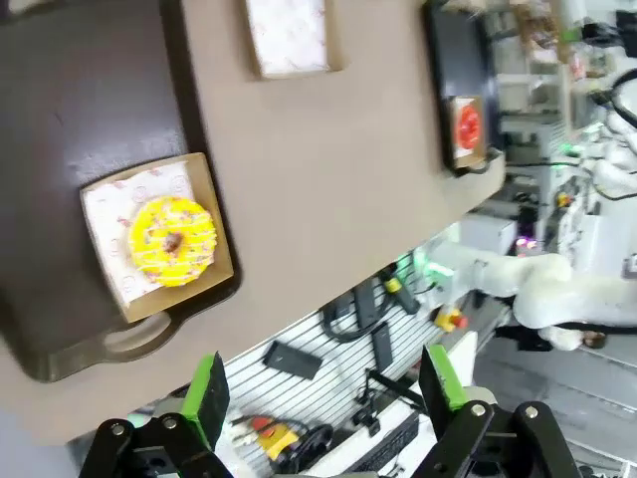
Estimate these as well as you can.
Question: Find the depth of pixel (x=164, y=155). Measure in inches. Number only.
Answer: 13.9

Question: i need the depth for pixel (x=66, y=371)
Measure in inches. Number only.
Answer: 12.0

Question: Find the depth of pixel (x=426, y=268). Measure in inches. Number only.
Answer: 38.2

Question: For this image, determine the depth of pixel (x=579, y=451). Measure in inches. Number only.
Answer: 93.7

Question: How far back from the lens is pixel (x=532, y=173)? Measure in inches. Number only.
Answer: 78.2

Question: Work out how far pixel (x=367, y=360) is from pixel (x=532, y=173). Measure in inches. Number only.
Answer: 70.9

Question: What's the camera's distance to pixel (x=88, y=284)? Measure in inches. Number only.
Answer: 12.8

